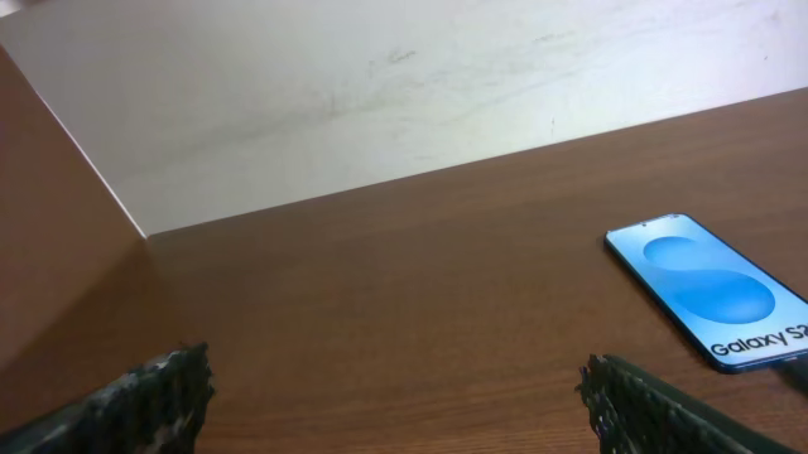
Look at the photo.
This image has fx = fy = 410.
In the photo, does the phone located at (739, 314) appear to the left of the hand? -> No
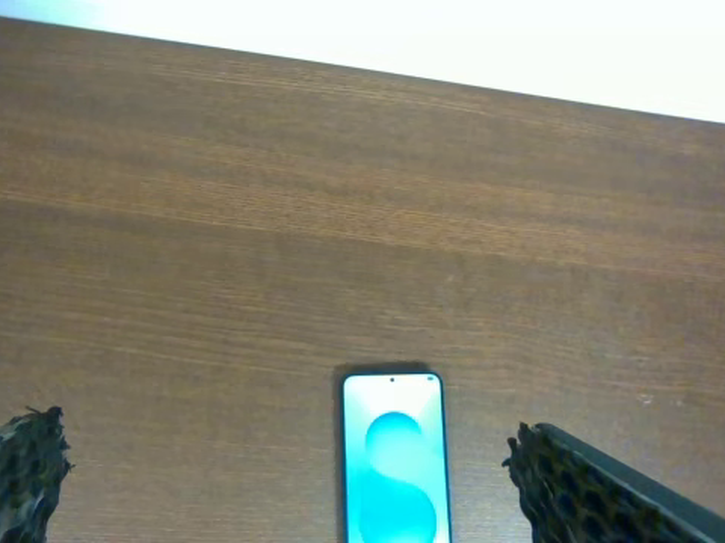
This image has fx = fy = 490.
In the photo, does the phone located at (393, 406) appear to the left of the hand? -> No
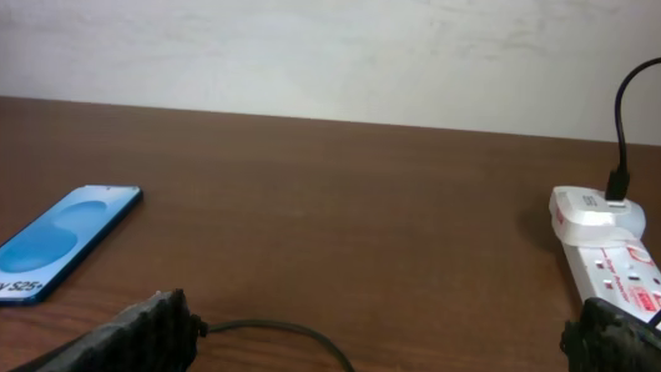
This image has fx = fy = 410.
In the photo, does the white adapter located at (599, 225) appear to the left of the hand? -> No
